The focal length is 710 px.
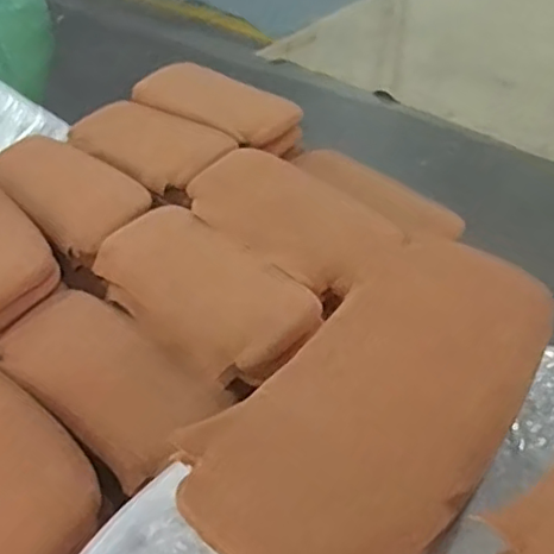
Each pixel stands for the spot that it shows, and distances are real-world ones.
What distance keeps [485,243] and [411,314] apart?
156.0 centimetres

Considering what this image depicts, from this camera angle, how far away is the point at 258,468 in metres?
0.694

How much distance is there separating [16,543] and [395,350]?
64.8cm

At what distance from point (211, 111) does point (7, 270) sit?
642mm

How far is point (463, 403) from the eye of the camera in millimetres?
700

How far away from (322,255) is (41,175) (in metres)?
0.657

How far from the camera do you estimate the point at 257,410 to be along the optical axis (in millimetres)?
729

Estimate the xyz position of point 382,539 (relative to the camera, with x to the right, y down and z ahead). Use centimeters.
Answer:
(9.2, 22.8, 63.7)

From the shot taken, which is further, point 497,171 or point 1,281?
point 497,171

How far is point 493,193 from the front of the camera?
2.264 metres

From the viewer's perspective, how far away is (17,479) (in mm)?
1096

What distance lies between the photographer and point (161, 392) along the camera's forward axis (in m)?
1.186

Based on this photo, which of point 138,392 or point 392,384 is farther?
point 138,392

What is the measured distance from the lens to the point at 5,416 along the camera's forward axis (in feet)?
3.840

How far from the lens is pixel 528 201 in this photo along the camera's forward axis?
223.8 cm

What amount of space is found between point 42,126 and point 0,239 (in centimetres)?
95.8

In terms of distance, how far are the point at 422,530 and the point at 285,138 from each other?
3.842 ft

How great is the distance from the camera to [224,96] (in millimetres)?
1723

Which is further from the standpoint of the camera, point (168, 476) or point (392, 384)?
point (168, 476)

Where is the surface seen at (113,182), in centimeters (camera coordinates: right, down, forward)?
(-34.5, -20.0, 149.1)

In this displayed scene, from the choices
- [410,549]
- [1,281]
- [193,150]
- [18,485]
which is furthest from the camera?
[193,150]

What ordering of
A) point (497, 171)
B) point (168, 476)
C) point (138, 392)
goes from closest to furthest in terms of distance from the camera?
point (168, 476) < point (138, 392) < point (497, 171)

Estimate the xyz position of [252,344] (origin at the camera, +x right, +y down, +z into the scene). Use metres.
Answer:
(-0.039, 0.108, 1.159)
